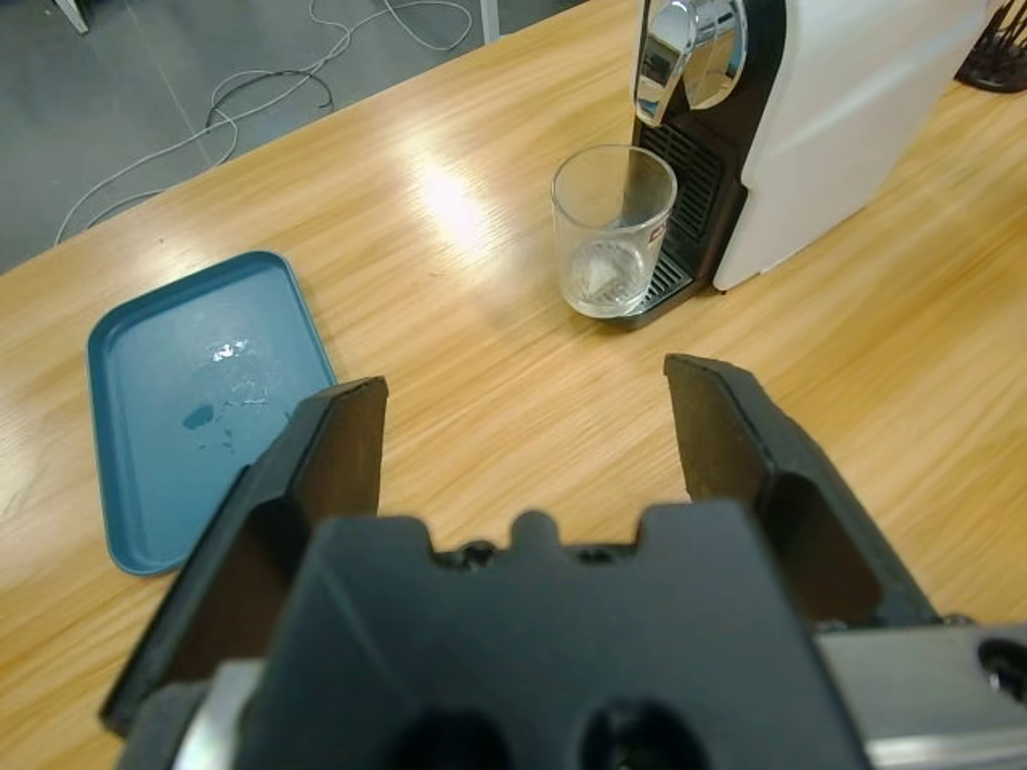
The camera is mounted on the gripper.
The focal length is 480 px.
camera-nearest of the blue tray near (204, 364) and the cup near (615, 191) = The cup
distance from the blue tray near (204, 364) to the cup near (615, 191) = 33.3 cm
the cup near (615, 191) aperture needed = 6.3 cm
